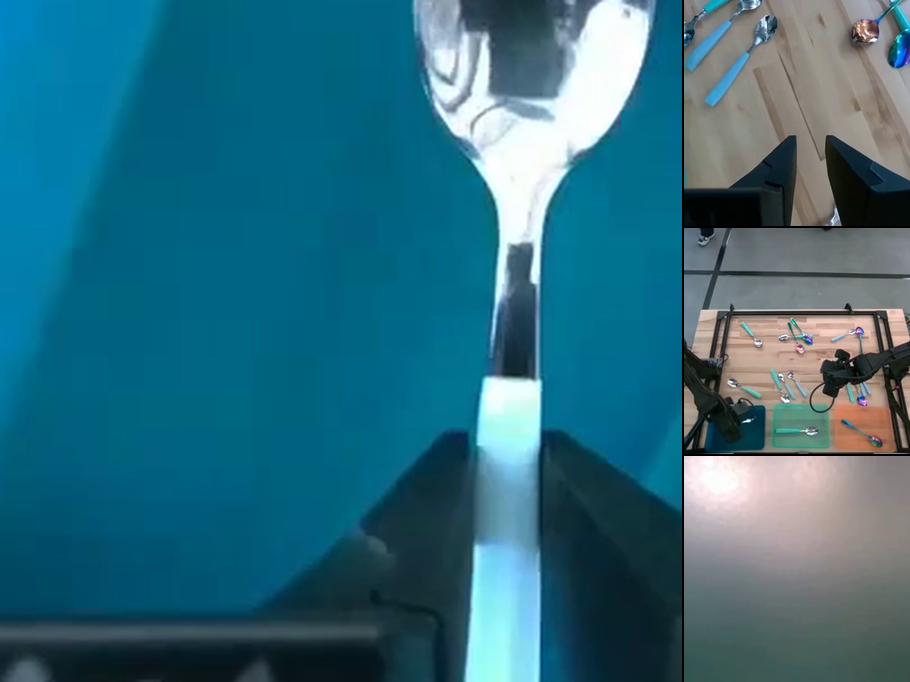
Operator: Which is more close to camera, the pale-blue-handled spoon @ (527, 60) or the surface at (388, 388)?
Robot: the pale-blue-handled spoon @ (527, 60)
Operator: Is the surface at (396, 594) nearer the camera than the surface at (592, 314), or is it the reverse?
Robot: the surface at (396, 594)
Operator: Now determine: the surface at (64, 304) or the surface at (135, 579), which is farther from the camera?
Robot: the surface at (135, 579)
Operator: How much distance separates the camera from the surface at (458, 565)? Give it in m.
Robot: approximately 0.07m
Operator: Can you tell how far the surface at (581, 541) is from the camera? Give it in m.
Robot: approximately 0.08m
Operator: Report the point-to-point distance between the pale-blue-handled spoon @ (527, 60) and the surface at (135, 579). Give it in m.
Robot: approximately 0.16m
